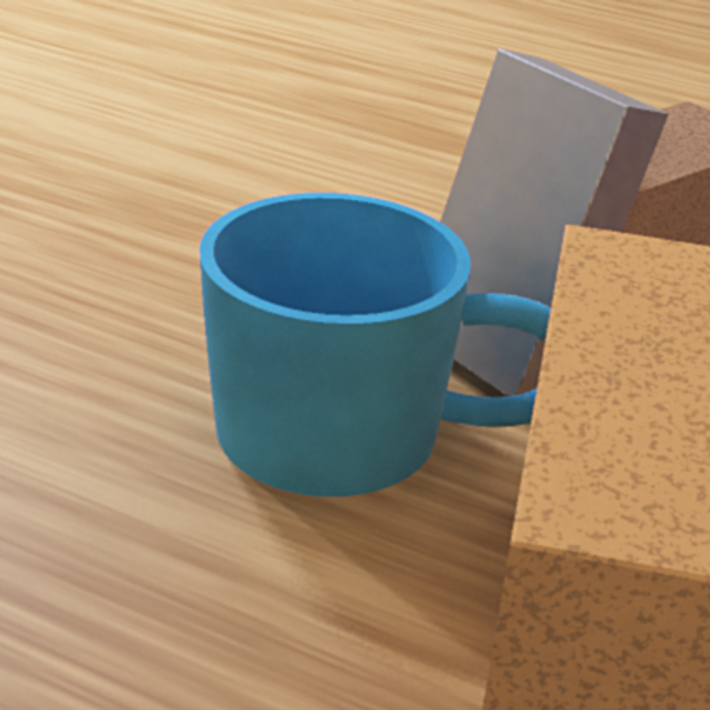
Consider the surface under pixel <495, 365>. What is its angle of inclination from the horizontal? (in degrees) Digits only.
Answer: 72
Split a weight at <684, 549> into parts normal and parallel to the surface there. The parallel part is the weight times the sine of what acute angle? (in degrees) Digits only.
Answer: 0
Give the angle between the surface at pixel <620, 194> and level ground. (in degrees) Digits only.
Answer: 90
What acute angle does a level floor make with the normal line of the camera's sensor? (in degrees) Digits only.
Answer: 33
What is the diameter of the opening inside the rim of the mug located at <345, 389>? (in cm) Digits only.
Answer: 8
